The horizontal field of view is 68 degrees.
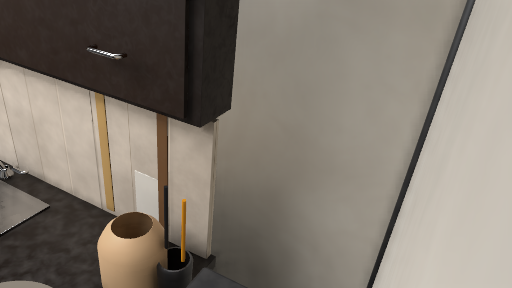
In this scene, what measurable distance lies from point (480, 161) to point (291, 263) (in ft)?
5.31

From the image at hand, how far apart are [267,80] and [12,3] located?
32.27 inches

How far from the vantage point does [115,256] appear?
1054 mm

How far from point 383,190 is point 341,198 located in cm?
16.2

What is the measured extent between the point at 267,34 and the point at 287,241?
86.9 centimetres

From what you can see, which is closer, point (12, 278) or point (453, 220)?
point (453, 220)

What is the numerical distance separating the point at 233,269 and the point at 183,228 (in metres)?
0.91

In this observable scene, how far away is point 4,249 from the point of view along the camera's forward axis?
125.0 cm

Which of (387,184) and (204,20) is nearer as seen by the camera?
(204,20)

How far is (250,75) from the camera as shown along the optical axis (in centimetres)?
140.7

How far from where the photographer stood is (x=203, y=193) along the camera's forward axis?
1183mm

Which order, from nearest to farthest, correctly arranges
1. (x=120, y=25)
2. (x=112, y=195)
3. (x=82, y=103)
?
(x=120, y=25) → (x=82, y=103) → (x=112, y=195)

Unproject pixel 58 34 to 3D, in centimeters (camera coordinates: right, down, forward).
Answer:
(-55.7, -30.9, 107.4)

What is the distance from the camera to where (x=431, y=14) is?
1.07 metres

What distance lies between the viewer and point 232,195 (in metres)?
1.69

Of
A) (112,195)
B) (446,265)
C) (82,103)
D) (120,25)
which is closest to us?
(446,265)

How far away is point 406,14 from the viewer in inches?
43.16

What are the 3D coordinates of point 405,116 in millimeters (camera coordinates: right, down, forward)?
(475, -87, 1210)

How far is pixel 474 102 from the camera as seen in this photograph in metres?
0.23

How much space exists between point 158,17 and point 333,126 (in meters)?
0.71

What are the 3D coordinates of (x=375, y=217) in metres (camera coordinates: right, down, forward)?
(0.439, 0.270, 1.401)

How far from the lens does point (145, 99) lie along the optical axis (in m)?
1.02

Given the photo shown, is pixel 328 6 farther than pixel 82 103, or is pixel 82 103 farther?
pixel 82 103
